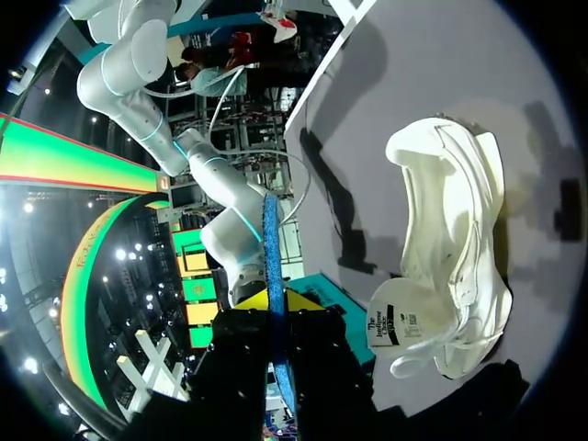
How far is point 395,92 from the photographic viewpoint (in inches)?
8.35

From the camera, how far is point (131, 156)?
4583mm

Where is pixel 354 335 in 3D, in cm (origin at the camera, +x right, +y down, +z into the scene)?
(14.1, 24.5, 34.1)

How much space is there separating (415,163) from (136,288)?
670.6 centimetres

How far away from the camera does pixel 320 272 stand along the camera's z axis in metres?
0.708

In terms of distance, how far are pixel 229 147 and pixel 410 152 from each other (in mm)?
2394

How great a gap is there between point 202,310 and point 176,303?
42.04 inches

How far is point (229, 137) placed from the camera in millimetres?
2189

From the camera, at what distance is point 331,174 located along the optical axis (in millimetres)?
501

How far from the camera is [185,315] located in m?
6.186

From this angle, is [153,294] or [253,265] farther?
[153,294]

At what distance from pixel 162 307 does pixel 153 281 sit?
0.999 metres

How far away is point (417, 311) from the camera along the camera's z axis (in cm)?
12.8

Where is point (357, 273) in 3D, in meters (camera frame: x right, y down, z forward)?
(0.170, 0.129, 0.436)

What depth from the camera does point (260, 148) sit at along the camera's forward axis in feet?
7.291

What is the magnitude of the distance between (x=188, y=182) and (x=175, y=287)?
18.935 ft

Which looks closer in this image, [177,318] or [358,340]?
[358,340]

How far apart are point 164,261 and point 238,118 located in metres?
5.994

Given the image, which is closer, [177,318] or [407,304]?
[407,304]

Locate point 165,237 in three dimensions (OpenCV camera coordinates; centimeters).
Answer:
(-426.5, 62.1, 587.5)

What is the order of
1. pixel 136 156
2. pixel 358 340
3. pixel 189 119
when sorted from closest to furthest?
pixel 358 340 → pixel 189 119 → pixel 136 156

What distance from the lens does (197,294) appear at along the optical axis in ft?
20.379

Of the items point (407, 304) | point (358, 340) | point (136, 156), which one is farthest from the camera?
point (136, 156)
